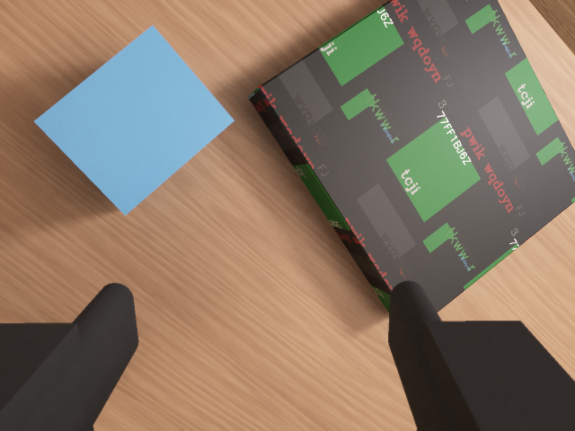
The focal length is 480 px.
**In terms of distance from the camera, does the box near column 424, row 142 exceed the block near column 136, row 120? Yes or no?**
yes

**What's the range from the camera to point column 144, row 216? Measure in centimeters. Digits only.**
19.1

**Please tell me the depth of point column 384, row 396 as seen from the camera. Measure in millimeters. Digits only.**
223

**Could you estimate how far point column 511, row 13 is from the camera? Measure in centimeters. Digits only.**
22.4

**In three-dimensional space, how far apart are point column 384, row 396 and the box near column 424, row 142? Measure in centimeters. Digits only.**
11.7

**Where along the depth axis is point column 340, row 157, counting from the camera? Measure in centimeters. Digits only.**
18.5

